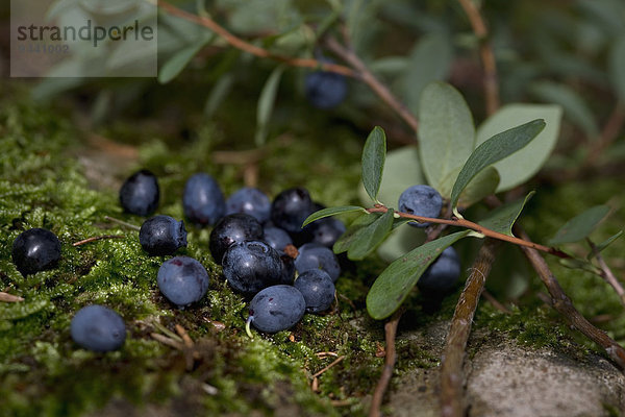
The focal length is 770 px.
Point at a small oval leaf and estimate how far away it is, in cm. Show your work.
Position in the image: (495, 152)
Edges: (451, 191), (541, 119)
Size in pixels = √((541 - 451)² + (191 - 119)²) = 115 px
Physical size ≈ 1.7 cm
Distance = focal length × physical size / size in pixels = 770 × 1.7 / 115 = 11.4 cm
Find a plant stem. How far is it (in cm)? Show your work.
Position in the image: (477, 229)
Edges: (369, 209), (569, 256)
Size in pixels = √((569 - 369)² + (256 - 209)²) = 205 px
Physical size ≈ 3.1 cm
Distance = focal length × physical size / size in pixels = 770 × 3.1 / 205 = 11.6 cm
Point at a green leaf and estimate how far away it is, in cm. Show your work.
Position in the image: (444, 135)
Edges: (444, 82), (445, 197)
Size in pixels = √((445 - 444)² + (197 - 82)²) = 115 px
Physical size ≈ 2.0 cm
Distance = focal length × physical size / size in pixels = 770 × 2.0 / 115 = 13.4 cm
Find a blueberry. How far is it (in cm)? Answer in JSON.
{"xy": [251, 266], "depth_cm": 11.8}
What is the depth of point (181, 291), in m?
0.114
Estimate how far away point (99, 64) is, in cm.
18.4
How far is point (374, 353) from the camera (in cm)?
12.0
